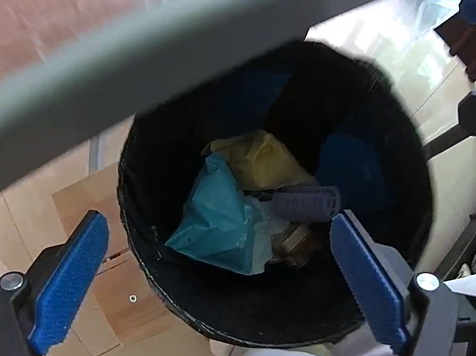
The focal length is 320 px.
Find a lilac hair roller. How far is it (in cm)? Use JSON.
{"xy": [298, 203], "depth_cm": 30.7}
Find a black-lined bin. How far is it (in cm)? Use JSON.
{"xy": [330, 106], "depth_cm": 27.5}
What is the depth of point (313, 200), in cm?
30.2
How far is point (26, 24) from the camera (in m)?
0.103
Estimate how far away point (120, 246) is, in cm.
42.1
